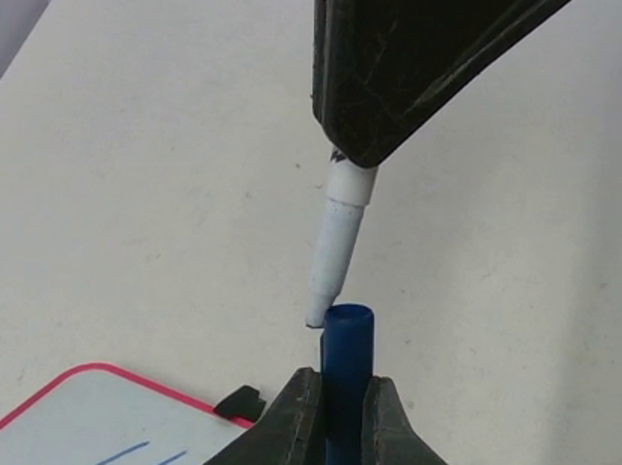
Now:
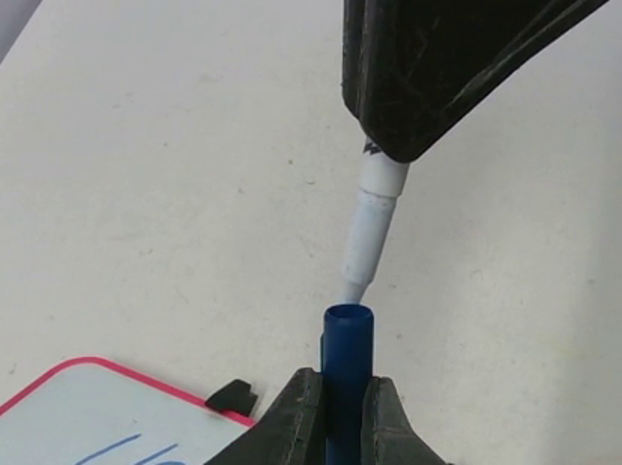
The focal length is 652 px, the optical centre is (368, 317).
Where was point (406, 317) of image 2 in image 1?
[416, 322]
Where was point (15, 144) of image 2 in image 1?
[23, 149]
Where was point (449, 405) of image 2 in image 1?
[459, 411]
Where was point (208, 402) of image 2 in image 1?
[216, 409]
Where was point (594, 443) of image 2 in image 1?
[605, 449]
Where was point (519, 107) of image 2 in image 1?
[527, 109]
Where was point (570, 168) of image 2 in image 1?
[580, 171]
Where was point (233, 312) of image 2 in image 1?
[241, 317]
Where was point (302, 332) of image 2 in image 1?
[310, 337]
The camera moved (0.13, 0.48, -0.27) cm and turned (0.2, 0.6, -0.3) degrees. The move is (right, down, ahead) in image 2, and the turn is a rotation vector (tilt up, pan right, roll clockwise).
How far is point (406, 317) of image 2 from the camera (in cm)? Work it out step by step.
Same point in image 1: (416, 322)
Lens distortion: small
With the camera's turn undone = (416, 322) rotated by (-0.2, -0.6, 0.3) degrees = (409, 325)
Disparity in y = 325 - 317 = 8 px, too small to triangulate
Depth: about 44.2 cm
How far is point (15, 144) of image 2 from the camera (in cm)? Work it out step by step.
Same point in image 1: (23, 149)
Lens distortion: small
With the camera's turn undone = (23, 149) rotated by (-0.2, -0.6, 0.3) degrees = (15, 149)
Disparity in y = 149 - 144 = 5 px, too small to triangulate
Depth: about 60.2 cm
